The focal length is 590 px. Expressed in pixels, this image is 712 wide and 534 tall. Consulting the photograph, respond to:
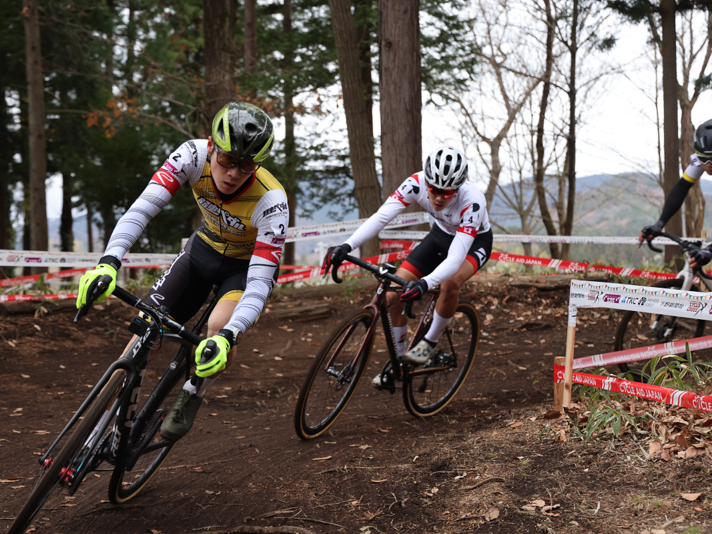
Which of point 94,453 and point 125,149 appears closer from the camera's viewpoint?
point 94,453

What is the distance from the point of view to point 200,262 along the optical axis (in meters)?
4.09

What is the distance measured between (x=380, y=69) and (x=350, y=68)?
1132 millimetres

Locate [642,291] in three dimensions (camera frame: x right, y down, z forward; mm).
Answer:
(2117, 180, 4398)

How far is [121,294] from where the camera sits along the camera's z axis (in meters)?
3.03

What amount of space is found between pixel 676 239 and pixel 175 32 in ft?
72.0

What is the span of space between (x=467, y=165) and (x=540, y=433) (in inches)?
91.9

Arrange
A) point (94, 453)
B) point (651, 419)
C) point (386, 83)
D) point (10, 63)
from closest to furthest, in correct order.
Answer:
point (94, 453)
point (651, 419)
point (386, 83)
point (10, 63)

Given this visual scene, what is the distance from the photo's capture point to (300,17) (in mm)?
18118

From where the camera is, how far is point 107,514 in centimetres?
367

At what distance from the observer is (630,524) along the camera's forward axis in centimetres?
313

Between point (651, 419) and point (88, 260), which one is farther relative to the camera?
point (88, 260)

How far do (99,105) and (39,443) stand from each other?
65.0 feet

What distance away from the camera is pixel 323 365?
4.96 m

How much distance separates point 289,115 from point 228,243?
46.0ft

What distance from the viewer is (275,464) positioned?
451 cm

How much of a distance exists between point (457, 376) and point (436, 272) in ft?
5.85

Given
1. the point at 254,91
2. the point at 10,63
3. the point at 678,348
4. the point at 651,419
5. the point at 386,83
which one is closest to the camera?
the point at 651,419

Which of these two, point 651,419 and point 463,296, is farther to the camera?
point 463,296

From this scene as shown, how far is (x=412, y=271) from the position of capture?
560 centimetres

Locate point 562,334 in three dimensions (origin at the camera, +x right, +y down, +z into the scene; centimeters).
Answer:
(311, 101, 898)

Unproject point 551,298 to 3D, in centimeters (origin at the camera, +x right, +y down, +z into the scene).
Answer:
(337, 54, 1026)

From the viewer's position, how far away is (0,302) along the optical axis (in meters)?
8.23
